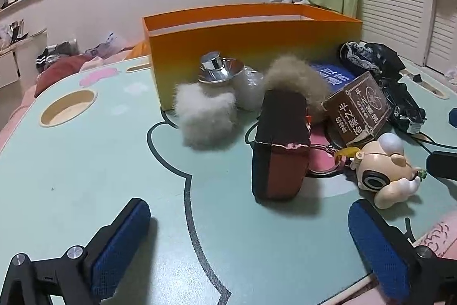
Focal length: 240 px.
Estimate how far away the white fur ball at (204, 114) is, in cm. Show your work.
Physical span ≈ 4.3 cm
Opposite edges: (176, 117), (237, 112)
Apparent span = sqrt((237 - 176)^2 + (117 - 112)^2) = 61 px
Distance = focal length * physical span / apparent span = 240 * 4.3 / 61 = 16.9 cm
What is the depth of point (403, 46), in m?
0.92
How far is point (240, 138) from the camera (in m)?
0.17
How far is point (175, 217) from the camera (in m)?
0.12
